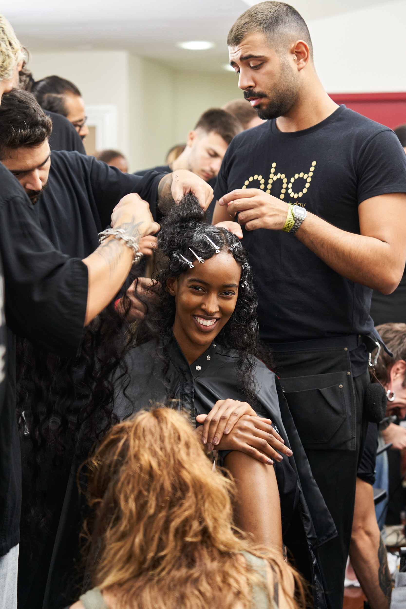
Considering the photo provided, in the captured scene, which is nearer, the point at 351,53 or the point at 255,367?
the point at 255,367

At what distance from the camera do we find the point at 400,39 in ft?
15.6

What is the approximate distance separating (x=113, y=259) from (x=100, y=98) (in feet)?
20.2

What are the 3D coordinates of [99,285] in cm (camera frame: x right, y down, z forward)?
(-19, -4, 115)

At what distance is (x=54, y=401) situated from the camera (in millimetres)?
1684

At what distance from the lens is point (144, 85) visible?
7.21m

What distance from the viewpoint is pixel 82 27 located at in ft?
19.3

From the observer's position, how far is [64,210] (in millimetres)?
1830

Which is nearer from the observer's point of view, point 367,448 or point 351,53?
point 367,448

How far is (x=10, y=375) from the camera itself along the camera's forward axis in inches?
46.5

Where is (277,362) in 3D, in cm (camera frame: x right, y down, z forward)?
(23, 18, 192)

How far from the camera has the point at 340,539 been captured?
1.87m

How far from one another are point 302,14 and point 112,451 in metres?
4.39

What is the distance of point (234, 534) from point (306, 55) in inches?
55.9

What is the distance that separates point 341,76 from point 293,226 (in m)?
3.68

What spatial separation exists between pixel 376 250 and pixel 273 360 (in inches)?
18.3

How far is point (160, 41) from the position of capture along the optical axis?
6.39 metres

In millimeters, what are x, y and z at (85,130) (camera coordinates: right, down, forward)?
(-680, -1003, 3523)

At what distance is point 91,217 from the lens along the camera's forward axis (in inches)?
74.2

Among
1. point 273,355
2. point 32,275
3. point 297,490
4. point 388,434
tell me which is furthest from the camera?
point 388,434

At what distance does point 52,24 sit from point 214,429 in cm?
546

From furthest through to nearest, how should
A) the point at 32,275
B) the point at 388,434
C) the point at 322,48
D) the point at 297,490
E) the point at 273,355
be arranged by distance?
1. the point at 322,48
2. the point at 388,434
3. the point at 273,355
4. the point at 297,490
5. the point at 32,275
